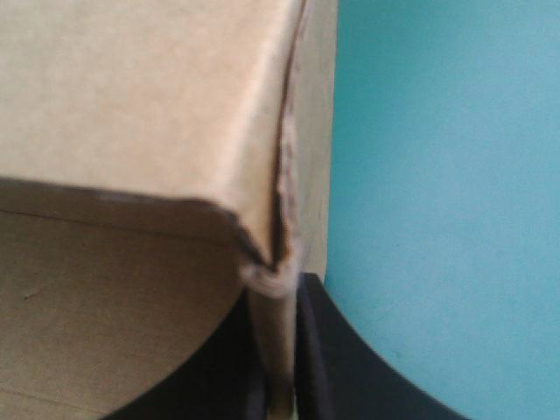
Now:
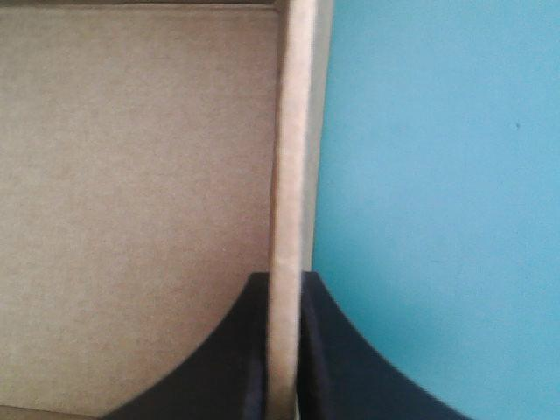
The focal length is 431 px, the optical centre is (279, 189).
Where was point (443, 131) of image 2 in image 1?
[507, 220]
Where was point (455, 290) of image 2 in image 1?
[529, 341]
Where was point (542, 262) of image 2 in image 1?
out of view
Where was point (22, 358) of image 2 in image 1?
hidden
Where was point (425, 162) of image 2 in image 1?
[496, 242]
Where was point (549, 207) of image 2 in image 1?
out of view
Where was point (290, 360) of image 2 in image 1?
moved
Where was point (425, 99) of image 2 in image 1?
[491, 197]
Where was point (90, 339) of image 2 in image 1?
hidden
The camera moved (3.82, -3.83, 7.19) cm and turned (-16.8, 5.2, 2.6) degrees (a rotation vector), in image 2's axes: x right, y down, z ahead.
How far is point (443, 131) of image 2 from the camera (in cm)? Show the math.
Match in image 1: (507, 220)
Lens distortion: small
With the camera's turn undone = (507, 220) rotated by (16.8, -5.2, -2.6) degrees = (462, 84)
Parallax in y = 84 − 131 = -47 px
Pixels from centre = 84 − 189 = -105 px
Depth = (focal length × move down − pixels from centre × move ahead) / parallax = (431 × (-3.83) − (-105) × 7.19) / (-47) = (-1650.73 − (-754.95)) / (-47) = -895.78 / (-47) = 19.1 cm
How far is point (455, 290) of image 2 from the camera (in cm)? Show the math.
Match in image 1: (529, 341)
Lens distortion: small
With the camera's turn undone = (529, 341) rotated by (16.8, -5.2, -2.6) degrees = (471, 196)
Parallax in y = 196 − 290 = -94 px
Pixels from centre = 196 − 189 = 7 px
Depth = (focal length × move down − pixels from centre × move ahead) / parallax = (431 × (-3.83) − 7 × 7.19) / (-94) = (-1650.73 − 50.33) / (-94) = -1701.06 / (-94) = 18.1 cm
